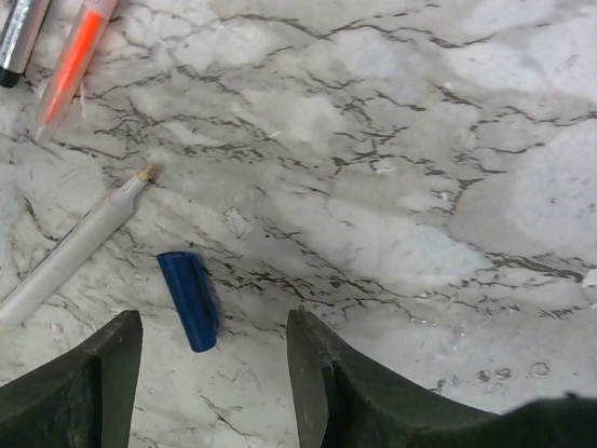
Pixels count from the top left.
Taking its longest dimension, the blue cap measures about 1.6 inches.
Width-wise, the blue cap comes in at 0.6 inches.
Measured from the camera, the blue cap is 7.0 inches away.
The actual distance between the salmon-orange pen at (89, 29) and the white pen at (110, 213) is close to 2.5 inches.
